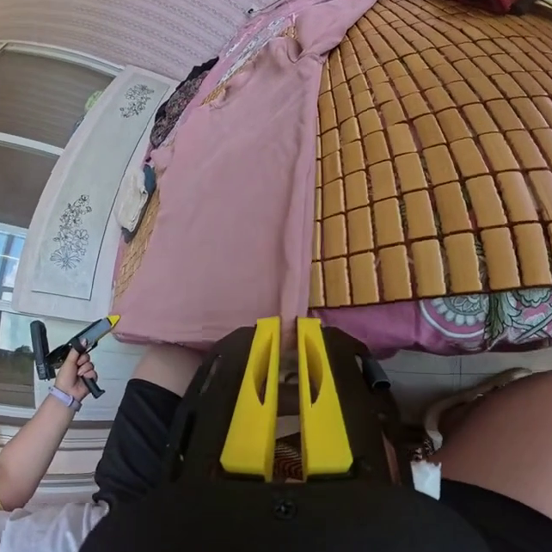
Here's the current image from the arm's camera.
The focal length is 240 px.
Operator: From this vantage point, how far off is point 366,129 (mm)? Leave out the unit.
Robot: 202
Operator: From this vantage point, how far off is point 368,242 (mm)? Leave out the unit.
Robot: 173
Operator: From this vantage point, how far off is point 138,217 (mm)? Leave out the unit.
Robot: 842
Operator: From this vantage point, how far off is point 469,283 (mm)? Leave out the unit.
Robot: 118
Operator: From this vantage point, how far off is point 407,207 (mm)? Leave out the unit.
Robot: 156
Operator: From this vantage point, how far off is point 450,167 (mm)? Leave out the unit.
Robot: 139
